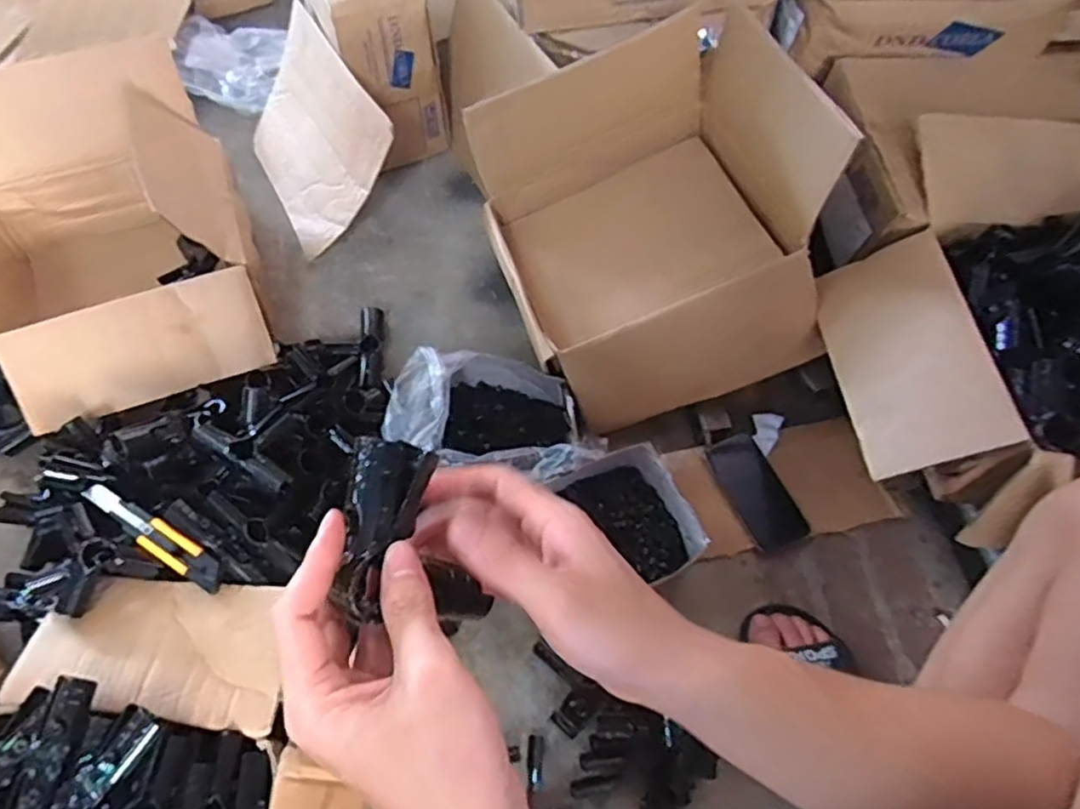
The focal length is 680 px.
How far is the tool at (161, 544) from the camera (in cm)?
71.7
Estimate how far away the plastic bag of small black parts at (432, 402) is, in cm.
83.0
